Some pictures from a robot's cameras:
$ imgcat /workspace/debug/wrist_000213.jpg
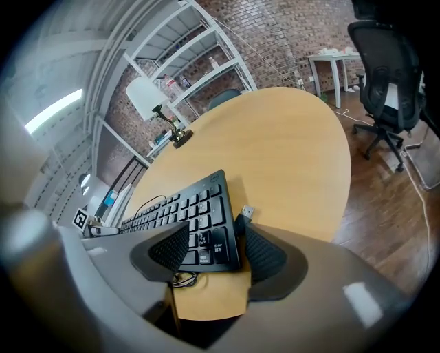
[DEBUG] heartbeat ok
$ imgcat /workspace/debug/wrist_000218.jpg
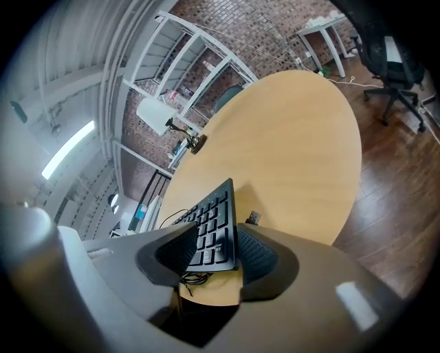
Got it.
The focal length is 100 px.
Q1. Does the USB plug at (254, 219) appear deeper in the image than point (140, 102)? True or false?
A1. false

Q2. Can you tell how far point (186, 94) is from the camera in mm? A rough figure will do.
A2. 1544 millimeters

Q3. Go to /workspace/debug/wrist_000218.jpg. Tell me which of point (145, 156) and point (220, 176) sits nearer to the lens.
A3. point (220, 176)

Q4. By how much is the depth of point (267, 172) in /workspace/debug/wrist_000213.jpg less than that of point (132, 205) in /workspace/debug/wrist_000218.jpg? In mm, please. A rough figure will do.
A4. 5523 millimeters

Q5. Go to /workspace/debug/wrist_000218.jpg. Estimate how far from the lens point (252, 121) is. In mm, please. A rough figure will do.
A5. 261 millimeters

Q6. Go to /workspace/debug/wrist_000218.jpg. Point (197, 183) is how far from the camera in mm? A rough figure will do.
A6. 347 millimeters

